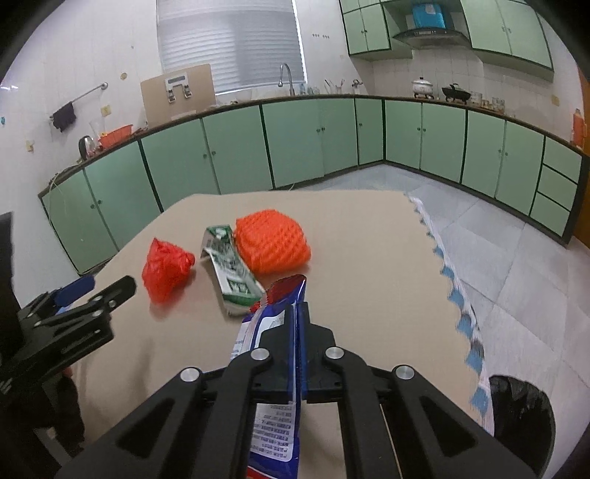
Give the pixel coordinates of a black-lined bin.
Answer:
(524, 416)

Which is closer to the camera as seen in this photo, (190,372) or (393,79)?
(190,372)

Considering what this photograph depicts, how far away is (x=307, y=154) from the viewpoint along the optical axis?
1.73 m

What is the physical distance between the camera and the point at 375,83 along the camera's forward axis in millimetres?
2250

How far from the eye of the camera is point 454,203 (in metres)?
1.38

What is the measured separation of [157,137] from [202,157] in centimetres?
35.1

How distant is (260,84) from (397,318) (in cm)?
224.0

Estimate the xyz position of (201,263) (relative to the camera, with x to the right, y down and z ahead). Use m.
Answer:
(-0.131, 0.018, 0.294)

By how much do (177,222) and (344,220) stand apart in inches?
12.97

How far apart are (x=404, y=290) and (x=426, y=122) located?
2115 mm

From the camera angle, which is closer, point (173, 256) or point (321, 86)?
point (173, 256)

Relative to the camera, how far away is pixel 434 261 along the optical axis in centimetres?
23.1

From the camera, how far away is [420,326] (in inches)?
6.78

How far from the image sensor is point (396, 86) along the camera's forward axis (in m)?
2.02

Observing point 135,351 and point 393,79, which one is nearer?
point 135,351

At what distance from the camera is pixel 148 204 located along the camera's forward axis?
126.7 centimetres

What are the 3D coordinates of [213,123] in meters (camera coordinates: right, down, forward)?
(-0.546, -0.843, 1.257)

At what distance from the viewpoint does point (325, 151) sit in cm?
179.4
